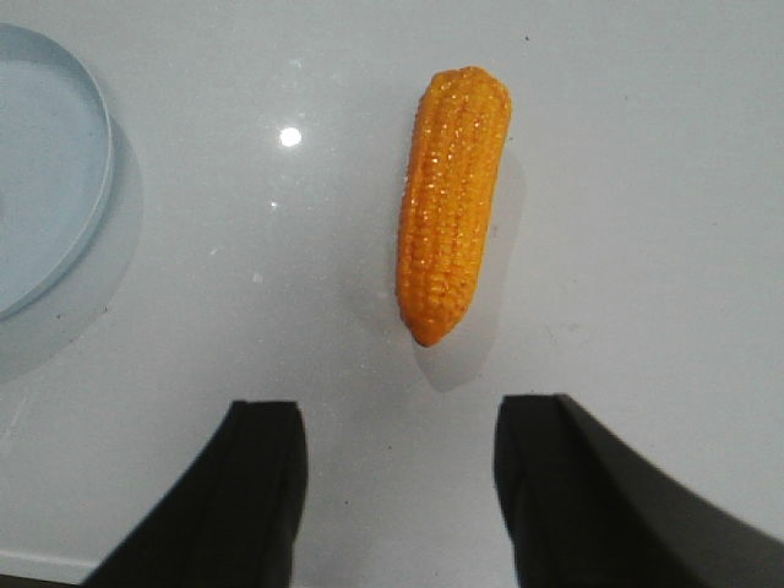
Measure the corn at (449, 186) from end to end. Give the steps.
Physical size ≈ 13.4 cm
Edges: (419, 342), (472, 68)
Size in the image = √((472 − 419)² + (342 − 68)²) = 279 px
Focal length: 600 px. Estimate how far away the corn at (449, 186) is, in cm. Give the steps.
Distance from the camera = focal length × physical size ÷ size in the image = 600 × 13.4 ÷ 279 = 28.8 cm
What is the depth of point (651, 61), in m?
0.336
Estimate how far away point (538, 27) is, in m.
0.347
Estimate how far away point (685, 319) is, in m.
0.292
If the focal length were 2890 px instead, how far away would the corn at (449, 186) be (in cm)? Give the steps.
Distance from the camera = focal length × physical size ÷ size in the image = 2890 × 13.4 ÷ 279 = 138.8 cm
